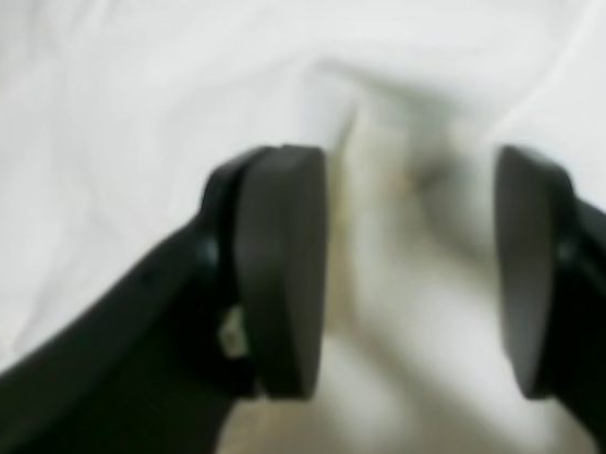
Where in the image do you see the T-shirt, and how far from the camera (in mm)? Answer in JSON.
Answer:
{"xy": [144, 21], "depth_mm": 208}

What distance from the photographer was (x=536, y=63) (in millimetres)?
135

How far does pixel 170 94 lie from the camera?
0.657 ft

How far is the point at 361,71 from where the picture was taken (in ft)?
0.519

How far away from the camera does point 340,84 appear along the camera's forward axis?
162mm

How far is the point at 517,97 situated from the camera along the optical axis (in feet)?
0.451

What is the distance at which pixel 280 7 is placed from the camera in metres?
0.178

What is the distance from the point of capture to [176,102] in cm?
19.9
